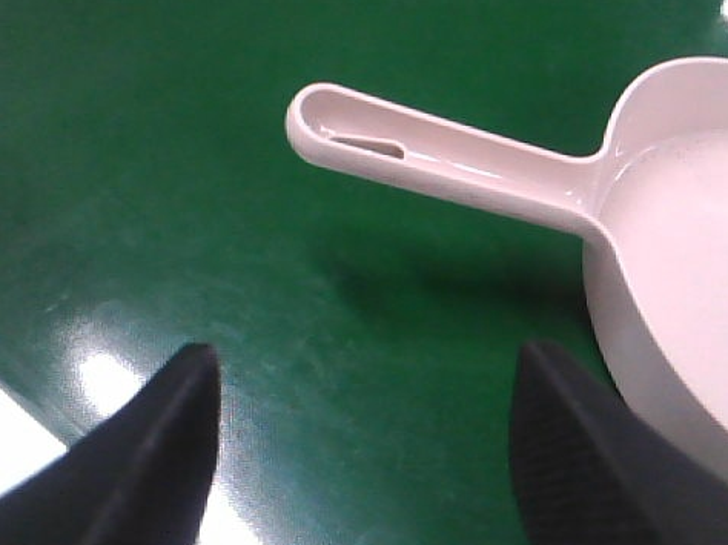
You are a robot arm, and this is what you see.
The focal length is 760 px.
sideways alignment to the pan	17 cm right
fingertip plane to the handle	16 cm
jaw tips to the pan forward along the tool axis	24 cm
